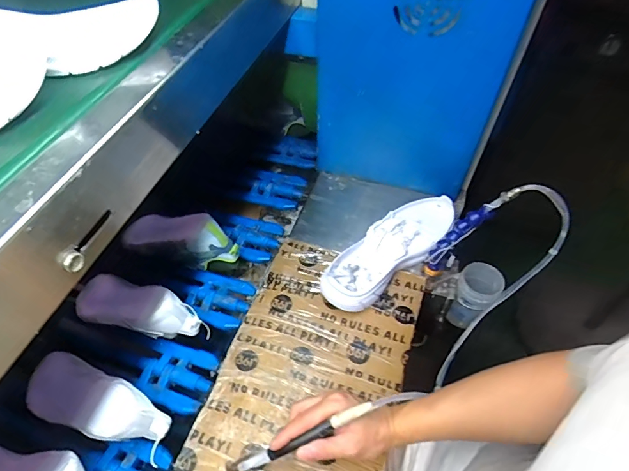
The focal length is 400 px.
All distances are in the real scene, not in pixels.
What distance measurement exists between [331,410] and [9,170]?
15.43 inches

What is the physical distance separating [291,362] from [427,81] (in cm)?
48.9

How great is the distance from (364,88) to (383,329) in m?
0.40

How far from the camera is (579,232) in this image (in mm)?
1236

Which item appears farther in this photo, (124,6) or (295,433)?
(295,433)

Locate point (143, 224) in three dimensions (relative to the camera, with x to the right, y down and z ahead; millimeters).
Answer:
(-313, -19, 722)

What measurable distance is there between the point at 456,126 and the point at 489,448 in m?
0.51

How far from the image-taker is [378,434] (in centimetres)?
46.4

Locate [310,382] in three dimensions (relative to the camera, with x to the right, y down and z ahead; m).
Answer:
(-0.006, 0.206, 0.565)

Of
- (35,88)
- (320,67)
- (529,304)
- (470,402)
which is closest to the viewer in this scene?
(35,88)

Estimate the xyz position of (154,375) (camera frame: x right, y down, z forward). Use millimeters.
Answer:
(-247, 217, 610)

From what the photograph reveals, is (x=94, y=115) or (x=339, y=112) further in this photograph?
(x=339, y=112)

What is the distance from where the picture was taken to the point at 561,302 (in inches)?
54.56

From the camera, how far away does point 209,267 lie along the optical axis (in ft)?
2.42

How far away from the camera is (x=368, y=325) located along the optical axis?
62.4 centimetres

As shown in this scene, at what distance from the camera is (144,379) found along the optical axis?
606 millimetres

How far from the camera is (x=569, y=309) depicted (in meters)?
1.39

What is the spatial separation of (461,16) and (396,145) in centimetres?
25.5

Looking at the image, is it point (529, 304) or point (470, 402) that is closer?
point (470, 402)

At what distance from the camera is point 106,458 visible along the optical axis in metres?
0.53

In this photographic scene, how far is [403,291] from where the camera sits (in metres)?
0.66

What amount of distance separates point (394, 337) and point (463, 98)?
408 millimetres

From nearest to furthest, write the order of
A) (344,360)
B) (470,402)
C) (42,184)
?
(42,184) → (470,402) → (344,360)
